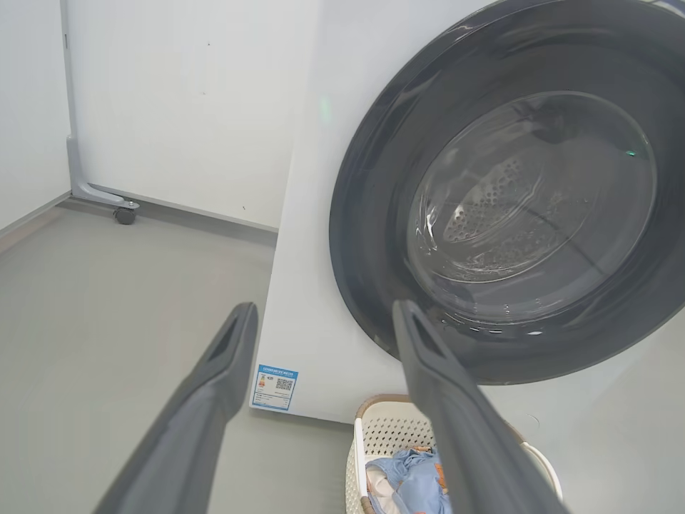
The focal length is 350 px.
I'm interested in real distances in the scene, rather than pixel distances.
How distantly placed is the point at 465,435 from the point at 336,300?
0.425 meters

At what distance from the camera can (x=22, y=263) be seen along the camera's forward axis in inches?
30.68

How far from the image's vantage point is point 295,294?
0.487 m

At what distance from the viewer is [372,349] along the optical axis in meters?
0.534

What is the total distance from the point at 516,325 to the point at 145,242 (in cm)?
96.6

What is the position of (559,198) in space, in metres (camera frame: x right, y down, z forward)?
(0.275, -0.074, 0.464)

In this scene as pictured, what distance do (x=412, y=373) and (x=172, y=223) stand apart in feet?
3.875

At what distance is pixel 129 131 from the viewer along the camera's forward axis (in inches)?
36.17

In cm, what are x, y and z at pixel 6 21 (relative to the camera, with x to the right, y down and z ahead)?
(-66.4, -47.0, 63.1)

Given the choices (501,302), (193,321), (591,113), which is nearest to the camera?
(591,113)

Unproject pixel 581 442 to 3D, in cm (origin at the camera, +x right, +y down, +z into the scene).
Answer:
(52.5, 40.8, 76.7)

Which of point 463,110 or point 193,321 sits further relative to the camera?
point 193,321

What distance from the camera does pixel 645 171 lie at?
41.4 centimetres

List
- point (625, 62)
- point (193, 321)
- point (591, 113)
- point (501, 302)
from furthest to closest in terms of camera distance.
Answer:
point (193, 321)
point (501, 302)
point (591, 113)
point (625, 62)

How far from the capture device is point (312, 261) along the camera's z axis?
1.513 feet

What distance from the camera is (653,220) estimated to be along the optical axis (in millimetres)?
434

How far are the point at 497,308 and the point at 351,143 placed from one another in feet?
1.108

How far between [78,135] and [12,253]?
36.3 centimetres

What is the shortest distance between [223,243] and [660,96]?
101.9 centimetres

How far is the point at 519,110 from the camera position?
0.391m

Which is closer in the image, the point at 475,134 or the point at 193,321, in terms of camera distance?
the point at 475,134

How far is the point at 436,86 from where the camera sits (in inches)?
13.66

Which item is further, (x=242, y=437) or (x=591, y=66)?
(x=242, y=437)
